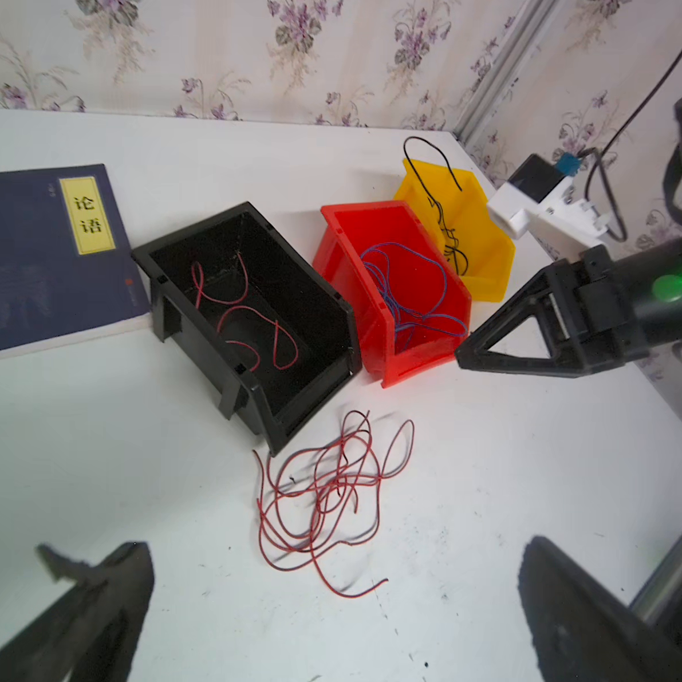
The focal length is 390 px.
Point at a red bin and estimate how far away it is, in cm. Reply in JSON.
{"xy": [391, 345], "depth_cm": 36.1}
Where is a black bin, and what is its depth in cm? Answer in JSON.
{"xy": [330, 351], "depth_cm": 37.9}
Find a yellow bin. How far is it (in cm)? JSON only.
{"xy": [487, 247], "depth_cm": 52.2}
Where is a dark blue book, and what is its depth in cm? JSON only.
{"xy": [48, 278], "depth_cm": 33.1}
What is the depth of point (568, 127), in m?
0.698
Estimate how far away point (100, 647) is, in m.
0.078
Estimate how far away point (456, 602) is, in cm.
32.6
